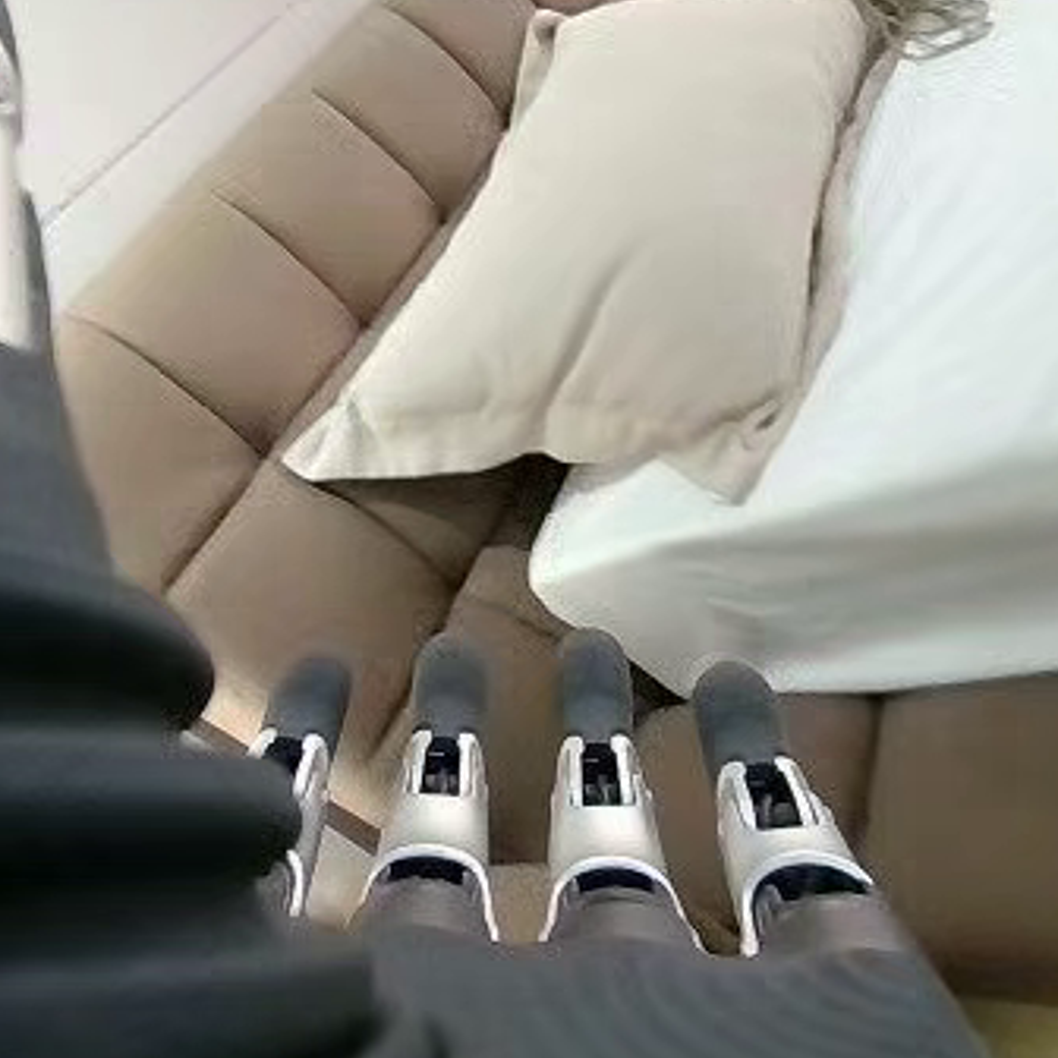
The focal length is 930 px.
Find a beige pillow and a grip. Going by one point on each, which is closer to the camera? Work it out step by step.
Beige pillow: at (615, 313), depth: about 70.1 cm
Grip: at (741, 722), depth: about 14.6 cm
Depths: 14.6 < 70.1
Closer to the camera: grip
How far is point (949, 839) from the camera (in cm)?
54.8
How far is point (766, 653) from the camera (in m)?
0.698
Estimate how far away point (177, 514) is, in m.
0.739
